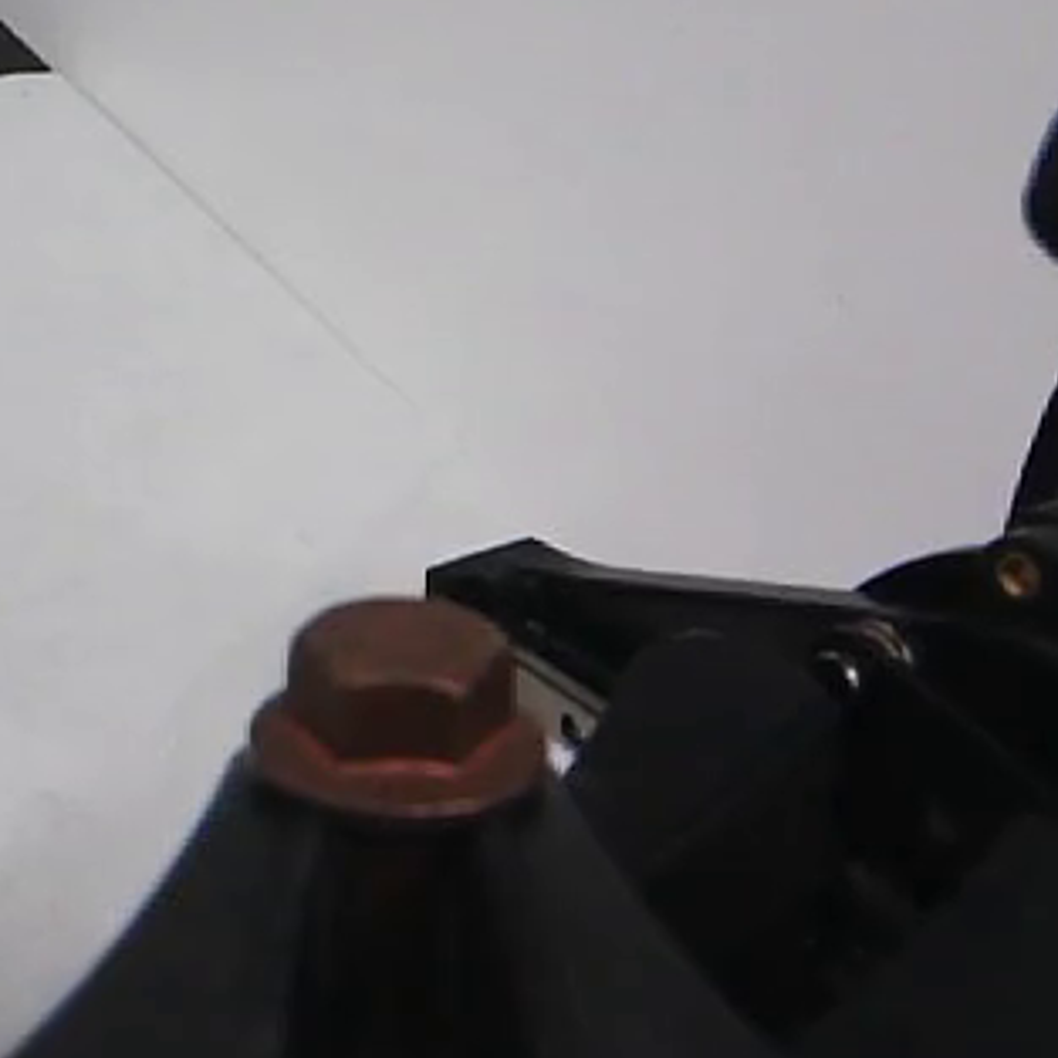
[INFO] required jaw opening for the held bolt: 0.7 inches.
